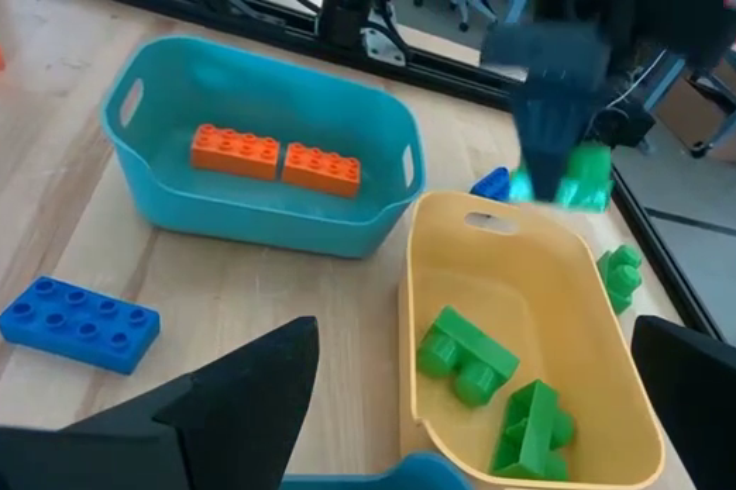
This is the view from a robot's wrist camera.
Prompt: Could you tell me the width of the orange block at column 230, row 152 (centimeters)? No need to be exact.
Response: Probably around 3 cm.

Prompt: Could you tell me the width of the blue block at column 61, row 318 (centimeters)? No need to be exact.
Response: Probably around 3 cm.

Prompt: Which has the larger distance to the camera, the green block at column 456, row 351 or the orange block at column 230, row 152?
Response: The orange block is deeper.

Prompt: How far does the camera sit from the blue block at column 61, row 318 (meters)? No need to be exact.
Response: 0.23 m, roughly.

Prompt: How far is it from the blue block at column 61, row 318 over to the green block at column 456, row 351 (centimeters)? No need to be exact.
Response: That's roughly 22 cm.

